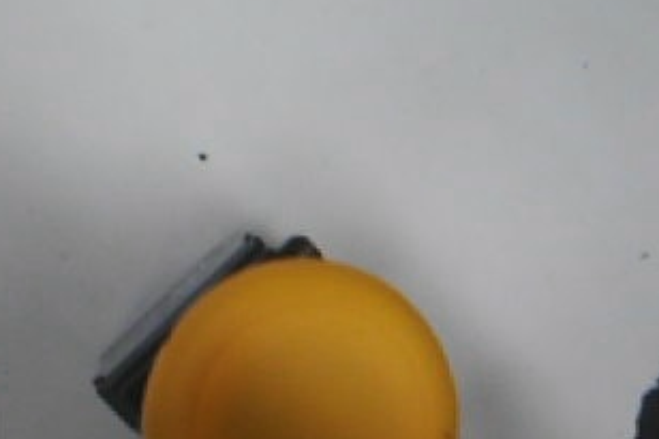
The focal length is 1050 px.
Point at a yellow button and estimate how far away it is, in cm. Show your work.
Pixel: (300, 390)
Edge pixels: (144, 425), (456, 425)
Size in the image = 456 - 144 = 312 px
Physical size: about 3.8 cm
Distance = focal length * physical size / size in the image = 1050 * 3.8 / 312 = 12.8 cm
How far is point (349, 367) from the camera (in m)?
0.126
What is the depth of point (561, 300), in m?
0.216
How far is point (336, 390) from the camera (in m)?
0.125
